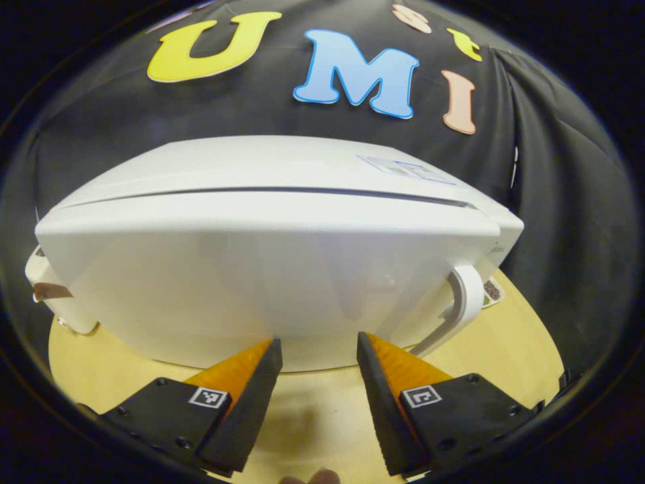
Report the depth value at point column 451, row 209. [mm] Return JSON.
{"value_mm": 122}
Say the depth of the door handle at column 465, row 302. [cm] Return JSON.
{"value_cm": 11.5}
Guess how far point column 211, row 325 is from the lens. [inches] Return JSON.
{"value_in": 5.2}
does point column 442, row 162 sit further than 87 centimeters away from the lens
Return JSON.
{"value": false}
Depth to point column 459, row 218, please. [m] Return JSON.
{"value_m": 0.115}
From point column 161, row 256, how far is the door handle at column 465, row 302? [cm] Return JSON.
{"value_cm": 18.3}
